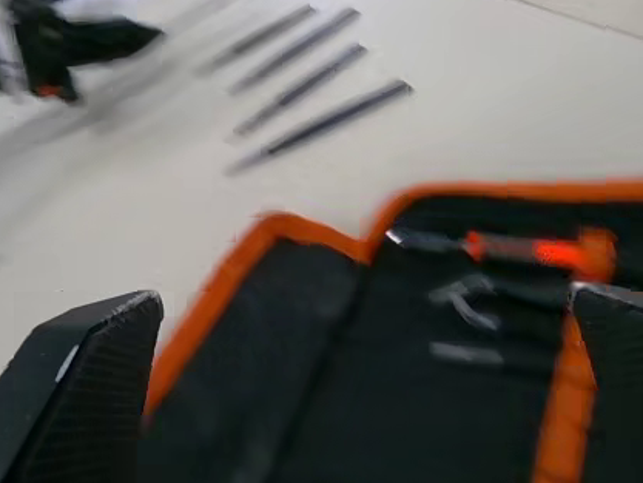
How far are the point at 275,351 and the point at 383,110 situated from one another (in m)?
0.188

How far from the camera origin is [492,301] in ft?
0.749

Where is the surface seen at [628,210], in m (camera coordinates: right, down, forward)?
(0.118, -0.012, 0.235)

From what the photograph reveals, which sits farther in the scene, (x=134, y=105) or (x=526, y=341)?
(x=134, y=105)

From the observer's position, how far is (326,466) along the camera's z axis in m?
0.201

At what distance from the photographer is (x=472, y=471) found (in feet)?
0.600

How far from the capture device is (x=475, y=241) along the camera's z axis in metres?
0.253

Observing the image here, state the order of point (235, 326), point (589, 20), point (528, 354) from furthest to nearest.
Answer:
1. point (589, 20)
2. point (235, 326)
3. point (528, 354)

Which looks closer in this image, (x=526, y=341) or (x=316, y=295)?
(x=526, y=341)

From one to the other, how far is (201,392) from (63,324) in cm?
17.1

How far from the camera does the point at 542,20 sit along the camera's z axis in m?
0.401

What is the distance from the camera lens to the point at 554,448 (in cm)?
17.9

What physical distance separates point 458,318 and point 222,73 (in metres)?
0.329

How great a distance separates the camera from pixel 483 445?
18.8 cm

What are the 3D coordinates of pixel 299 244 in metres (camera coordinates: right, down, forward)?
(-0.010, 0.002, 0.286)

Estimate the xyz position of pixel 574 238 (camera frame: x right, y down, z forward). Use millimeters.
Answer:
(97, -1, 235)

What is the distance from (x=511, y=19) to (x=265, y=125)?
18.1 cm

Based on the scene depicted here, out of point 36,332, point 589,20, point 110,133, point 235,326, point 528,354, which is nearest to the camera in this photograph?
point 36,332

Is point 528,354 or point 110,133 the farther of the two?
point 110,133

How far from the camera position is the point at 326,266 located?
0.271 m

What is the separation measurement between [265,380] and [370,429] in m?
0.048

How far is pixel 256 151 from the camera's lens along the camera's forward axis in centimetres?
37.8

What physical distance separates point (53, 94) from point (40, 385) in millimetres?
441
